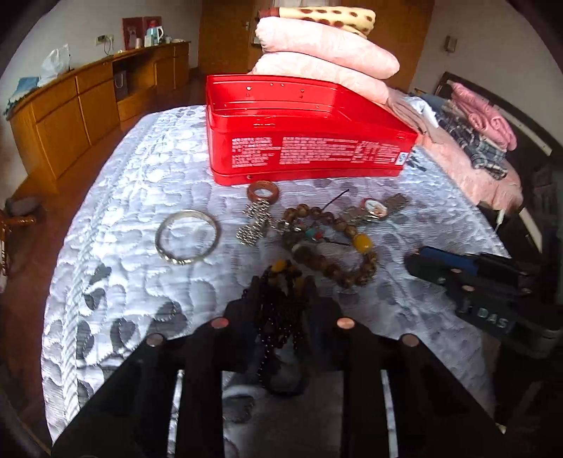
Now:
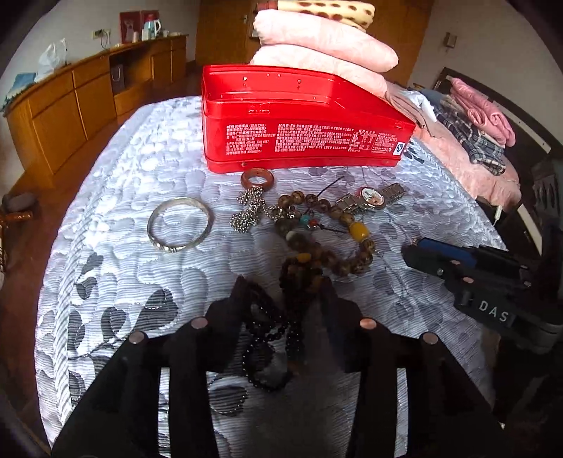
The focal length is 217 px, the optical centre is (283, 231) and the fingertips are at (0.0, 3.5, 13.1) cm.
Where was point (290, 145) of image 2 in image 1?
[295, 157]
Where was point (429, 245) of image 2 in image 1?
[431, 253]
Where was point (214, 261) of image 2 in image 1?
[222, 274]
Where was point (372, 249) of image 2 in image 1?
[375, 261]
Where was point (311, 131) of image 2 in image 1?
[316, 143]
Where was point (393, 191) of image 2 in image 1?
[396, 201]
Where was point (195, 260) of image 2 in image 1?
[203, 273]
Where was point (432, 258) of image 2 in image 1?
[435, 267]
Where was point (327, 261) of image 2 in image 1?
[332, 274]
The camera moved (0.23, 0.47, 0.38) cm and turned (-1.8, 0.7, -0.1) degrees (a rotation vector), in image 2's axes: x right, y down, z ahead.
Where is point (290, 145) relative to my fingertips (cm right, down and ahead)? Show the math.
In image 1: (295, 157)
Lens distortion: small
Without the rotation = (295, 157) rotated by (1.8, -0.7, 0.1) degrees = (293, 149)
Disparity in y = 149 − 145 = 4 px, too small to triangulate
Estimated depth ≈ 19.0 cm
Right of the camera ≈ 0.7 cm
Down from the camera ≈ -8.0 cm
Offset = (right, down, depth) − fingertips = (0.7, -8.0, 19.0) − (0.0, 3.5, 13.1) = (0.7, -11.5, 5.9) cm
Between the fingers? no
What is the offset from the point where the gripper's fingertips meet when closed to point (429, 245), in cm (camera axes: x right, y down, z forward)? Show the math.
In image 1: (431, 253)
Lens distortion: too large to triangulate
Estimated depth ≈ 16.0 cm
Right of the camera ≈ 13.0 cm
Down from the camera ≈ 1.2 cm
Offset = (right, down, depth) − fingertips = (13.0, 1.2, 16.0) − (0.0, 3.5, 13.1) = (13.0, -2.3, 2.9) cm
Between the fingers? no
